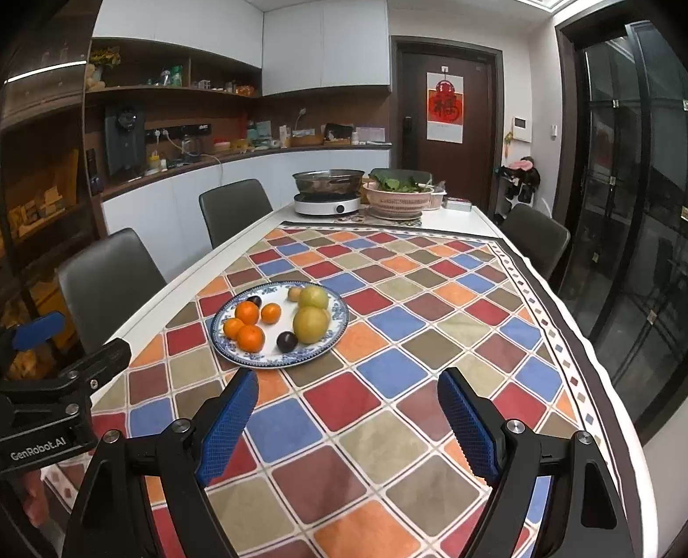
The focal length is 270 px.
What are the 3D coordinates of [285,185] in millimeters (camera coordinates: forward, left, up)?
(2159, 493, 791)

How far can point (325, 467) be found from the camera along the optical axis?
8.49 inches

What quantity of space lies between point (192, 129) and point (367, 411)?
202.2cm

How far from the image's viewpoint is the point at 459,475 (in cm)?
19.5

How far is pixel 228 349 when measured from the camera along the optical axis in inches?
13.80

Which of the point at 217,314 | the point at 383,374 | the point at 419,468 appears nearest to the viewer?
the point at 419,468

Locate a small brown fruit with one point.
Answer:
(294, 294)

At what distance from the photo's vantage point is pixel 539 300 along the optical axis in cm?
46.0

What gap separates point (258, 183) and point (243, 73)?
1.449 metres

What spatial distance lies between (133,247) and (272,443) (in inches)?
35.14

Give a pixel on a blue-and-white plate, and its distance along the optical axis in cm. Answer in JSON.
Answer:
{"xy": [340, 320], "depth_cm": 40.8}

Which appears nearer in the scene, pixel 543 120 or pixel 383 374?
pixel 383 374

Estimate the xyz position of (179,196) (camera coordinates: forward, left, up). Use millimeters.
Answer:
(1092, 791, 408)

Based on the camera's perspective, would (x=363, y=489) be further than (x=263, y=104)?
No

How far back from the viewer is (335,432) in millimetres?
253

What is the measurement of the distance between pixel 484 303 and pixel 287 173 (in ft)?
6.618

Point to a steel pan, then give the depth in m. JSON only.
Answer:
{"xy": [327, 190], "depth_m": 0.904}

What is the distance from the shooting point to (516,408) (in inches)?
10.05

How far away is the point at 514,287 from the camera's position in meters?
0.511

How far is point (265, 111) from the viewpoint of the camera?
210.6 centimetres
